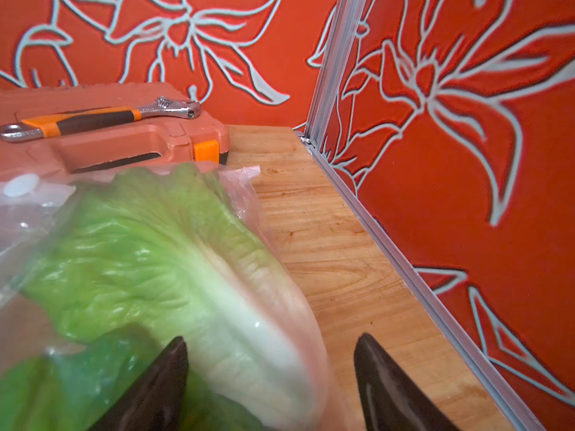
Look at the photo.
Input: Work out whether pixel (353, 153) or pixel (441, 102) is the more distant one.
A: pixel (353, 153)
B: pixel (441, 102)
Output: A
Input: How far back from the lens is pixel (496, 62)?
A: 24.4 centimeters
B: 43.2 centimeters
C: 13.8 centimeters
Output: A
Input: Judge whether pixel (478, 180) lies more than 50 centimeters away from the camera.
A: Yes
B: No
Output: B
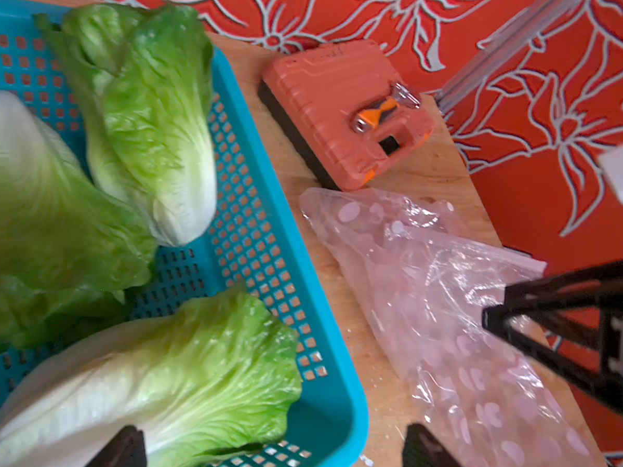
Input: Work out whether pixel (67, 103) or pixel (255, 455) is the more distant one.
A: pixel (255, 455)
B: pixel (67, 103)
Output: B
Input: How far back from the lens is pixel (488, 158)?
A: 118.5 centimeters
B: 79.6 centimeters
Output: B
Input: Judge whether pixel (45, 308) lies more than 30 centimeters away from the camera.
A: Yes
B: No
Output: B
